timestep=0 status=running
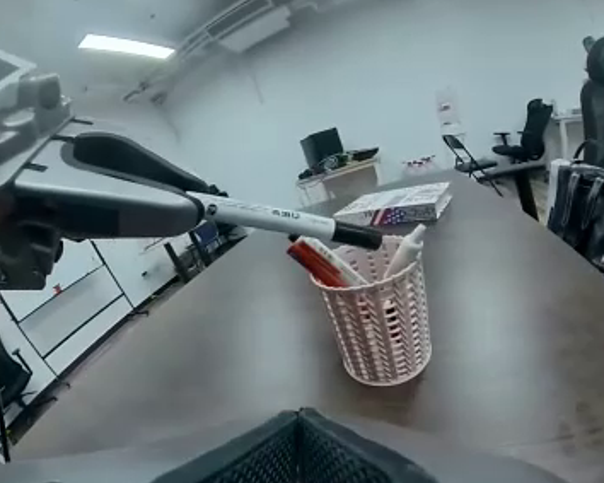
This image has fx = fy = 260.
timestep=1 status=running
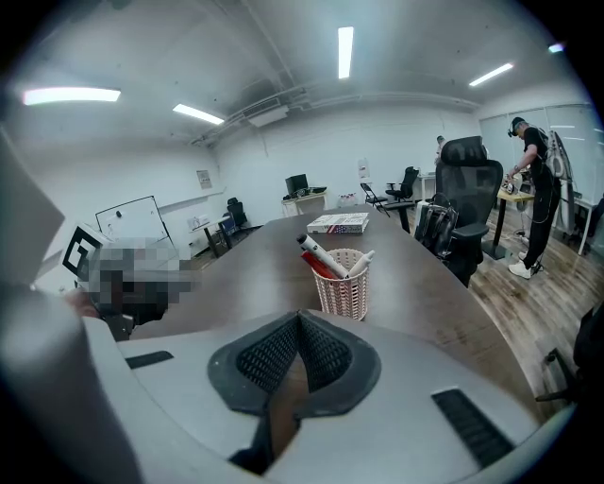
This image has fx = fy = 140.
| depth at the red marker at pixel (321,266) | 21 cm. |
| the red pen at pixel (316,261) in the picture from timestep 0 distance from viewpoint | 20 cm. |
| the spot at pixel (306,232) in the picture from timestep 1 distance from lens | 70 cm. |
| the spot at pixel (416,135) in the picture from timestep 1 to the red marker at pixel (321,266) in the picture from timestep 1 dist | 462 cm. |
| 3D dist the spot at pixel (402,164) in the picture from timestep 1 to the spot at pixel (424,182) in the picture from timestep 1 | 74 cm. |
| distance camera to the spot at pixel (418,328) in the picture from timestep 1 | 16 cm. |
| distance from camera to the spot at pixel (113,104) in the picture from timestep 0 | 330 cm. |
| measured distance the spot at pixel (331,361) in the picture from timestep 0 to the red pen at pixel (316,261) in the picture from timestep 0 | 12 cm. |
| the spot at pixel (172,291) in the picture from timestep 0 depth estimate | 342 cm. |
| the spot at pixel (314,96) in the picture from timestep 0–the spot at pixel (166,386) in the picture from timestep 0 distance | 397 cm. |
